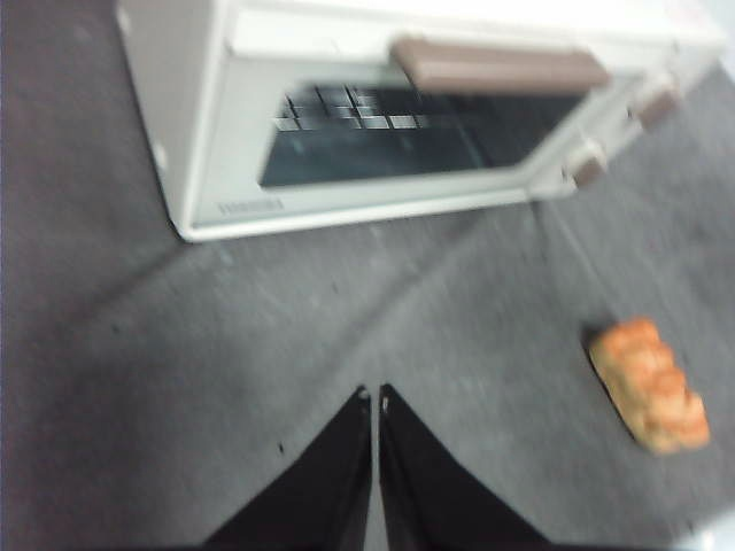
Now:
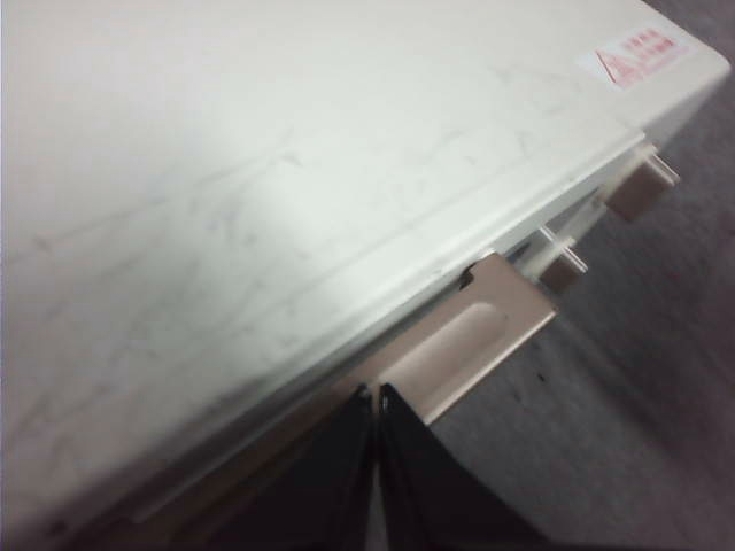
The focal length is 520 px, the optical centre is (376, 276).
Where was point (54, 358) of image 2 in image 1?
out of view
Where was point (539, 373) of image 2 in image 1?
[542, 252]
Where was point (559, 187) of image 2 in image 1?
[629, 30]
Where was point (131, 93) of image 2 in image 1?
out of view
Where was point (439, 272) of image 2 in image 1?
[565, 28]
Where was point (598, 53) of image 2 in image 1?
out of view
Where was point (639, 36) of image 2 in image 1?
[685, 0]
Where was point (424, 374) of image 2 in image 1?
[549, 61]
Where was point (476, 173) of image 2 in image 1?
out of view
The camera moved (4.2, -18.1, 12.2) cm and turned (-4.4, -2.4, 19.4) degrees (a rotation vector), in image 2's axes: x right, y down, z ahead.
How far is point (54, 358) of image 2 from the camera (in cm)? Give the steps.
In image 1: out of view, so can't triangulate
Depth by eye ≈ 10.7 cm
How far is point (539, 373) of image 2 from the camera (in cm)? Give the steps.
In image 1: (542, 252)
Lens distortion: small
Without the rotation = (542, 252) rotated by (4.4, 2.4, -19.4) degrees = (543, 153)
Disparity in y = 153 - 373 = -220 px
Pixels from centre = 153 - 276 = -123 px
Depth = (focal length · move down - pixels from centre · move ahead) / disparity = (520 · (-18.1) - (-123) · 12.2) / (-220) = (-9412 - (-1500.6)) / (-220) = -7911.4 / (-220) = 36.0 cm
